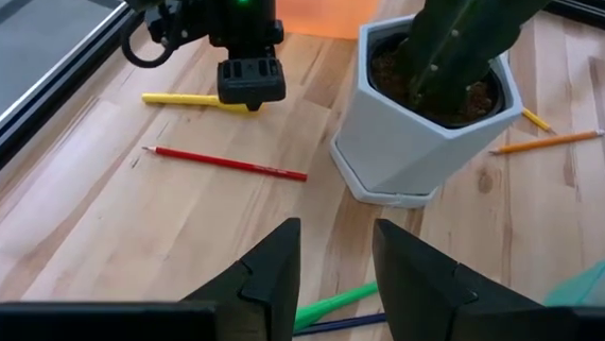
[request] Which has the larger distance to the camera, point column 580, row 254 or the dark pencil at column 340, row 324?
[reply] point column 580, row 254
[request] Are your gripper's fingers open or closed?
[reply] Your gripper's fingers are open, with a gap between them.
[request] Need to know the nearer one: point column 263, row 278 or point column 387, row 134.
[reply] point column 263, row 278
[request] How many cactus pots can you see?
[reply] There is one cactus pot.
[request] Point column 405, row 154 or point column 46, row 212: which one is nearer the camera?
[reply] point column 405, row 154
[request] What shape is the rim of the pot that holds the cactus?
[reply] Six-sided, like a hexagon.
